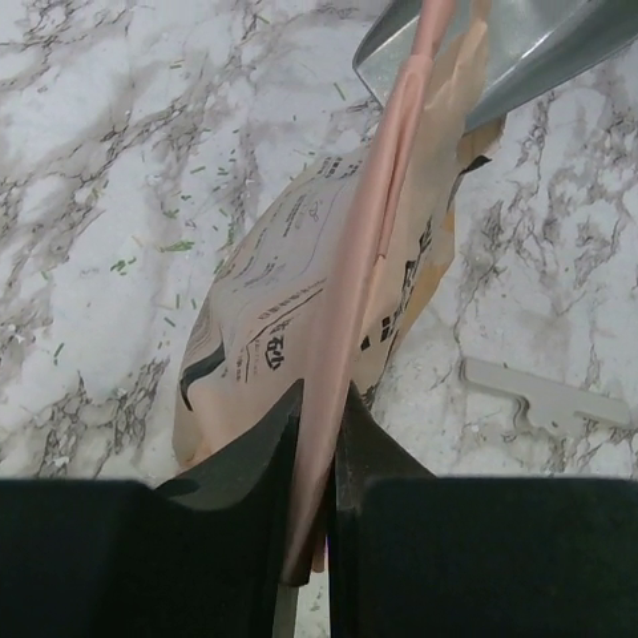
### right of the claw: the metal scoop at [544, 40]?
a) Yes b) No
a

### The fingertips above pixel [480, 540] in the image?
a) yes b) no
a

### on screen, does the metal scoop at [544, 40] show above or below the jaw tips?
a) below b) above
b

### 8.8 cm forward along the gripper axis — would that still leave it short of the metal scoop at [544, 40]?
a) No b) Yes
b

